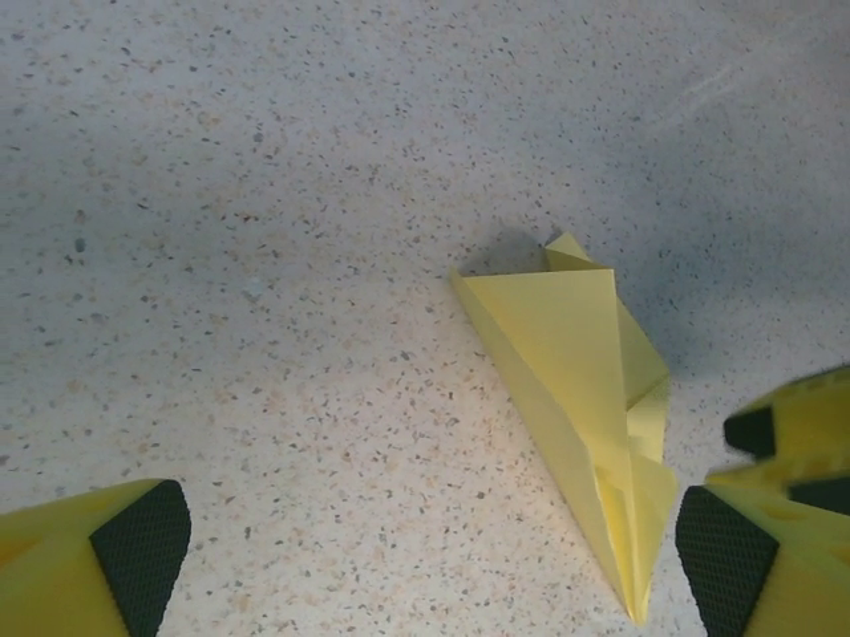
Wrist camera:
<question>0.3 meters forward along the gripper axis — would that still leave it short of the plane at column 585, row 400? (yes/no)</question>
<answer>no</answer>
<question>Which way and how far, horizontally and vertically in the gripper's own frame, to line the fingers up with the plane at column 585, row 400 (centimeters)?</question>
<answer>right: 7.0 centimeters, then down: 6.9 centimeters</answer>
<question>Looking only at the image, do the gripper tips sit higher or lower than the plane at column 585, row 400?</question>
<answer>lower</answer>
